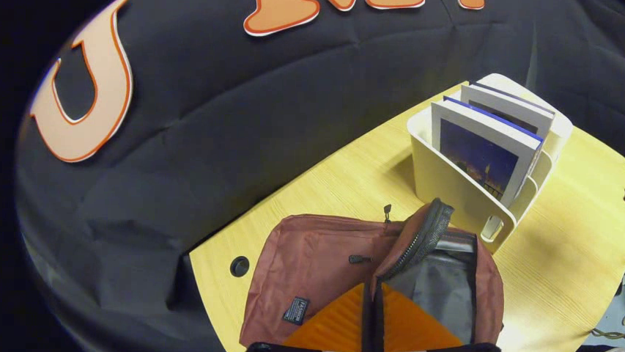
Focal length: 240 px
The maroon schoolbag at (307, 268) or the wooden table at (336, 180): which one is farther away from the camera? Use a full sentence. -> Between the maroon schoolbag at (307, 268) and the wooden table at (336, 180), the more distant from the lens is the wooden table.
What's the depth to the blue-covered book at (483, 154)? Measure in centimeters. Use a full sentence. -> Relative to the camera, the blue-covered book at (483, 154) sits at a depth of 24.6 cm.
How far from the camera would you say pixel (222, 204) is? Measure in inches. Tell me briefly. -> The range from the camera to pixel (222, 204) is 19.6 in.
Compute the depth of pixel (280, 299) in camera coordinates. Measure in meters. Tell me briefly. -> Pixel (280, 299) is at a depth of 0.304 m.
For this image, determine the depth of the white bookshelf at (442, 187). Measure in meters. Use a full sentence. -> From where the picture was taken, the white bookshelf at (442, 187) is about 0.342 m away.
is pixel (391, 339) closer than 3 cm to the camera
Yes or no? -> No
